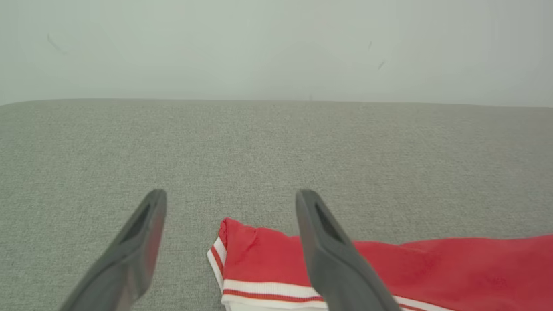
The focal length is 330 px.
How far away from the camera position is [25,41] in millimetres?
487

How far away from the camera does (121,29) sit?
1.673 feet

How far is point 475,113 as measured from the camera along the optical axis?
505 mm

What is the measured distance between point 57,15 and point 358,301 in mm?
602

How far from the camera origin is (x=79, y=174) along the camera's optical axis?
0.284m

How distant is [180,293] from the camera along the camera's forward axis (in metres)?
0.209

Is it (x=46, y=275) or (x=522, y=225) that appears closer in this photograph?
(x=46, y=275)

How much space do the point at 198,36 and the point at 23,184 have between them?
37.1 cm

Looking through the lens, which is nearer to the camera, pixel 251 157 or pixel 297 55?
pixel 251 157

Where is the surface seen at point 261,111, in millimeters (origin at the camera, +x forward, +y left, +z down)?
(430, 22, -57)

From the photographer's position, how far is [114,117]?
14.75 inches

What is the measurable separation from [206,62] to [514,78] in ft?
1.999

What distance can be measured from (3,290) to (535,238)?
1.312ft

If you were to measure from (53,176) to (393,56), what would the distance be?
23.08 inches

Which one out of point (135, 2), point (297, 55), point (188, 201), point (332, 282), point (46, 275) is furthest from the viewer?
point (297, 55)

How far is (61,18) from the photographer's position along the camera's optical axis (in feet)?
1.575

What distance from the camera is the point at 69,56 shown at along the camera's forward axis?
51.5 cm

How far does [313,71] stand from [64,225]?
0.499m

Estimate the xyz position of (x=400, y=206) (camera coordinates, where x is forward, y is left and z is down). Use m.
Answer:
(0.302, -0.106, 0.045)

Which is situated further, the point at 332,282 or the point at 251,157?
the point at 251,157

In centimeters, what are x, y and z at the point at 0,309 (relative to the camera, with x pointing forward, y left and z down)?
(18.3, 17.9, 10.1)

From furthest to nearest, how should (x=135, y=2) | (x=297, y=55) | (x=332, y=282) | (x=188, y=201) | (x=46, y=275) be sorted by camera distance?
(x=297, y=55), (x=135, y=2), (x=188, y=201), (x=46, y=275), (x=332, y=282)

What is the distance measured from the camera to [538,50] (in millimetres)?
687
